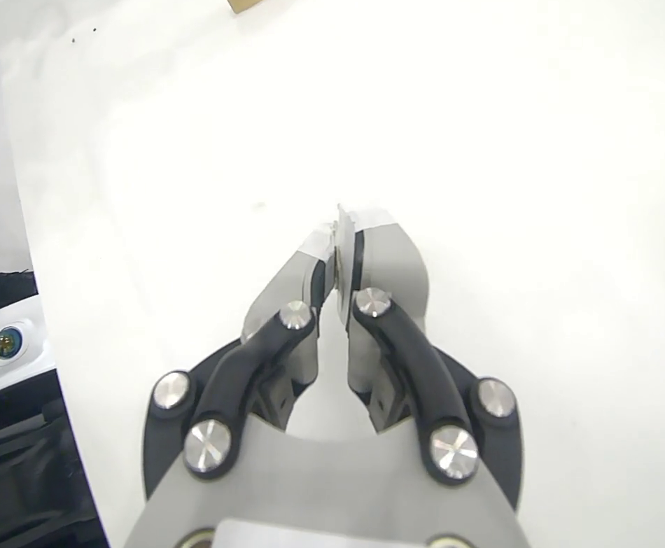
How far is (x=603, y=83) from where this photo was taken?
0.487 feet

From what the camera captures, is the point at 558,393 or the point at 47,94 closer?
the point at 558,393

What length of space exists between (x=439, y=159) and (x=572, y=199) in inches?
2.37

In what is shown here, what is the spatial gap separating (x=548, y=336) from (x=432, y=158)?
0.302 ft

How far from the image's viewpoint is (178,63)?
184 millimetres

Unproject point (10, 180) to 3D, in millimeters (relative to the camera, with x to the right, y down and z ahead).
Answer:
(-1257, -345, 1135)

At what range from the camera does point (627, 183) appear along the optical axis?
0.474 ft

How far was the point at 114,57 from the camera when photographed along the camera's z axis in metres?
0.192

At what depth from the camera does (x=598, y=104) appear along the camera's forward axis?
148 mm

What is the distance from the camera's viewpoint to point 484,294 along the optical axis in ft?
0.491

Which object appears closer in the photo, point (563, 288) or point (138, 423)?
point (563, 288)

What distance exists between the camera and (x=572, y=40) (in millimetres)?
152

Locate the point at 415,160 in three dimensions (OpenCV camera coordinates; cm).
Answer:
(4.2, -5.5, 15.9)

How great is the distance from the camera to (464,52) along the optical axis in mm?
159

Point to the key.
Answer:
[343, 242]

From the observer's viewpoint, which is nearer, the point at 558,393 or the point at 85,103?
the point at 558,393

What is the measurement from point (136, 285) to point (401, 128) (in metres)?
0.164

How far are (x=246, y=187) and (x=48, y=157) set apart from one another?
0.146 m
